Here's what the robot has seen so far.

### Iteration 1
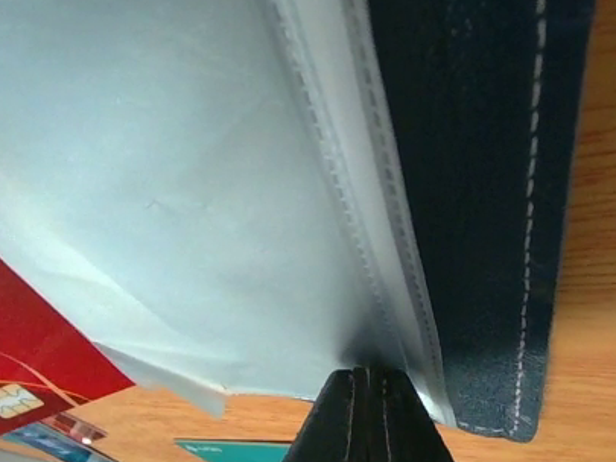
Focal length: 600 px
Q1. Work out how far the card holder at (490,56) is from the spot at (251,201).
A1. 1.2 inches.

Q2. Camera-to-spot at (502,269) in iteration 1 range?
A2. 2.7 inches.

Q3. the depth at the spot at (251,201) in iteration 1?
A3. 2.6 inches.


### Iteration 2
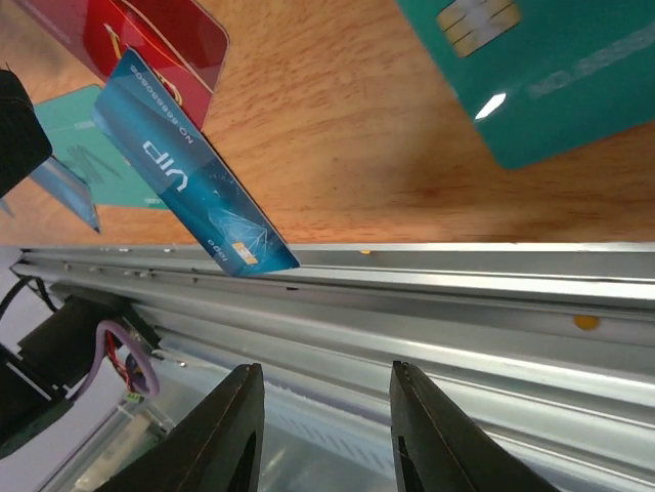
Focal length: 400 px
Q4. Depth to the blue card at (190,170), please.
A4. 5.6 inches.

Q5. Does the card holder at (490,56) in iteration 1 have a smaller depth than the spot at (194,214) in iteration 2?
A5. Yes.

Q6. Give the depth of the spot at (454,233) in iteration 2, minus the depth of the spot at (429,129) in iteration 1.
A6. 1.6 inches.

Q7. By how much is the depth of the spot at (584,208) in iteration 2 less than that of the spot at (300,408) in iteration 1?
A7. 2.5 inches.

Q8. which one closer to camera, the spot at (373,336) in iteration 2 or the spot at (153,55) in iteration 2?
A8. The spot at (153,55) in iteration 2.

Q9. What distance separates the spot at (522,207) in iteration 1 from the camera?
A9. 2.3 inches.

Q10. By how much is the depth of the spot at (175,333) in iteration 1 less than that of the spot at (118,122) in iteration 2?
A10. 1.7 inches.

